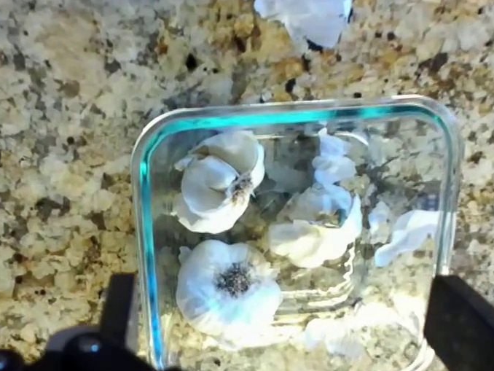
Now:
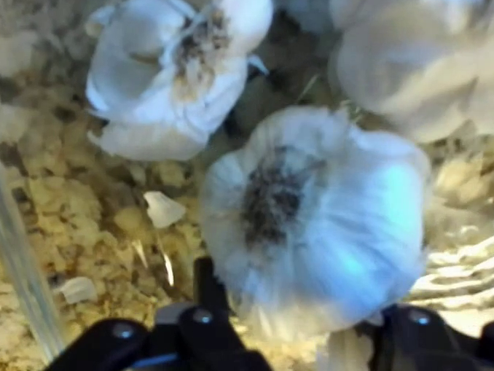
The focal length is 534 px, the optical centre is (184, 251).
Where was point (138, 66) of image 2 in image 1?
[212, 193]
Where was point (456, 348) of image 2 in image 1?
on the gripper
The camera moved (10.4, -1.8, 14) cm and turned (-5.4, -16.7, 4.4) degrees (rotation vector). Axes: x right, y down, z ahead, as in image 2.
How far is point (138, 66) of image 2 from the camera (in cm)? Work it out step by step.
In image 1: (212, 193)
Lens distortion: small
Corrected for the turn = (212, 193) rotated by (5.4, 16.7, -4.4) degrees = (370, 128)
Shift in x = 370 - 138 = 232 px
Pixels from centre = 370 - 184 = 186 px
Depth = (focal length × move right - pixels from centre × move ahead) / shift = (534 × 10.4 - 186 × 14) / 232 = (5553.6 - 2604) / 232 = 2949.6 / 232 = 12.7 cm
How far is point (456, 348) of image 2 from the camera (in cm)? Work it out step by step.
In image 1: it moves with the camera, so can't triangulate
Depth ≈ 11.3 cm
